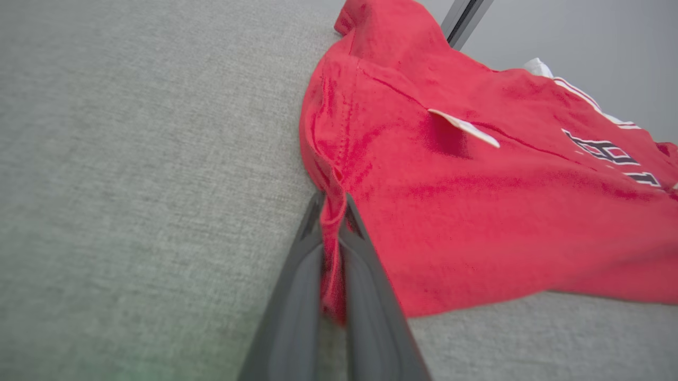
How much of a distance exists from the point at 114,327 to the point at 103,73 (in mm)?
116

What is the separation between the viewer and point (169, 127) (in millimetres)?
108

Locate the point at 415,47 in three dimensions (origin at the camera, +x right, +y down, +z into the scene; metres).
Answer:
(0.057, -0.101, 0.194)

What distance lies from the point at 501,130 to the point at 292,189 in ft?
0.504

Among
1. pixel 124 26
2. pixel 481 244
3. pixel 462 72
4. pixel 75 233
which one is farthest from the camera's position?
pixel 462 72

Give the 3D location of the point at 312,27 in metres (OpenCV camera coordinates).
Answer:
(-0.021, -0.127, 0.212)

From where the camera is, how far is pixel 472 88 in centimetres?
21.0

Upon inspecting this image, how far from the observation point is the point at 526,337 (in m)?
0.095

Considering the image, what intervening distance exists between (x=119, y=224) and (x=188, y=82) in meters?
0.079

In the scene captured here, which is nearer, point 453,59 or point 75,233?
point 75,233

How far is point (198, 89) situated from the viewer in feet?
0.416

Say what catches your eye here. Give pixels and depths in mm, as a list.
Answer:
- garment (476, 211): 125 mm
- label (465, 127): 148 mm

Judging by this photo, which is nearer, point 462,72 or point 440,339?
point 440,339

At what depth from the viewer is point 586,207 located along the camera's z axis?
5.85 inches

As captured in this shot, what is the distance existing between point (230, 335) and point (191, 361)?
0.011 metres

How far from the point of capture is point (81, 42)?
0.128 metres

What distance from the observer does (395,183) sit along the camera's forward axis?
0.121 meters

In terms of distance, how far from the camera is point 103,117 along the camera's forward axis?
10.3cm
